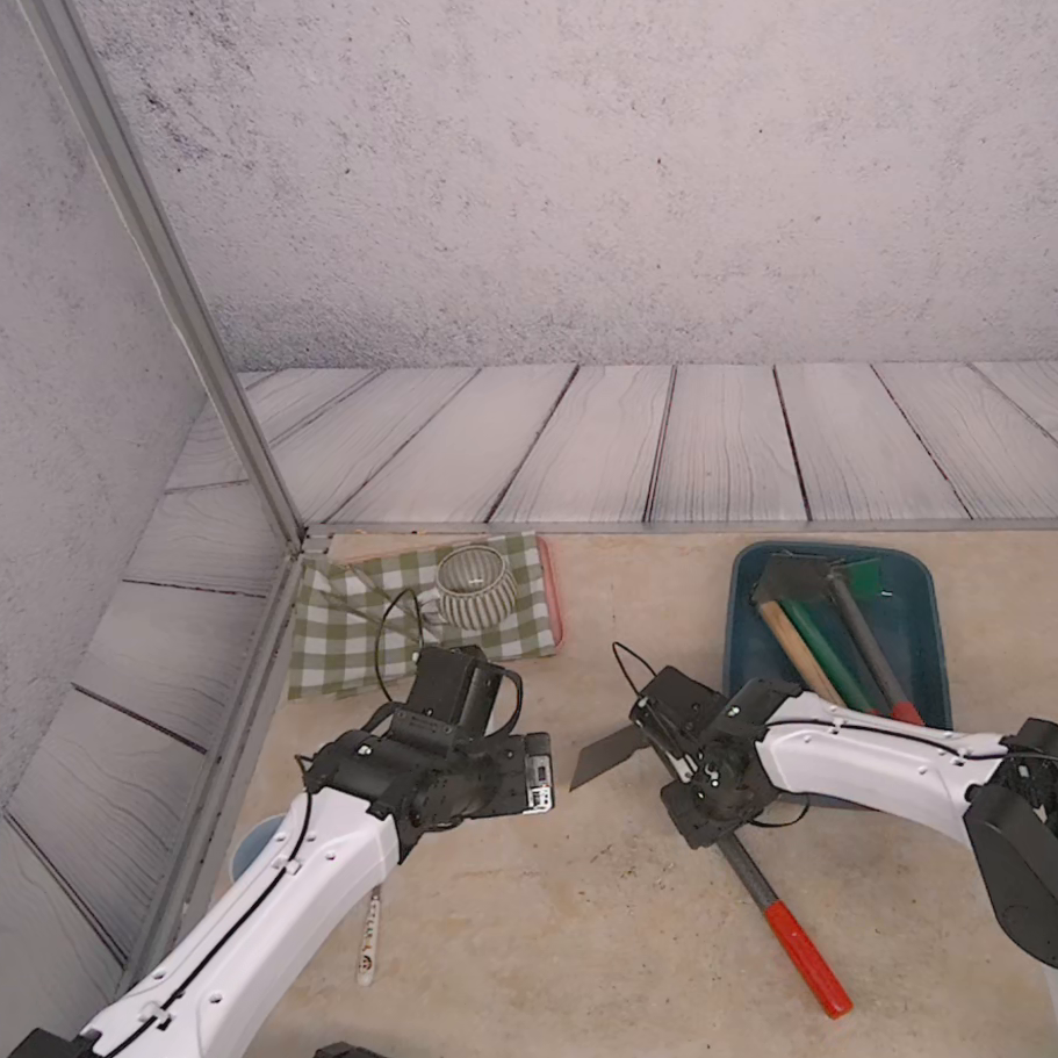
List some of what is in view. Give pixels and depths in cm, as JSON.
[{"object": "striped ceramic cup", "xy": [476, 590], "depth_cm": 106.2}]
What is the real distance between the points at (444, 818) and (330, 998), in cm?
36.6
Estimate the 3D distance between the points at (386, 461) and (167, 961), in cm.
83.2
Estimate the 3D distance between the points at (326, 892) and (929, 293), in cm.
88.3
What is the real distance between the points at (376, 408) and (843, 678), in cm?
67.5
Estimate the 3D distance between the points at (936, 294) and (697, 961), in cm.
77.5
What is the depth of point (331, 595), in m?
1.136
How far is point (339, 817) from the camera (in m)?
0.534
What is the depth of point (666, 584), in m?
1.173
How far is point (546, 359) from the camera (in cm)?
107.1
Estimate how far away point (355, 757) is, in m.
0.573
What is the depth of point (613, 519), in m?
1.269
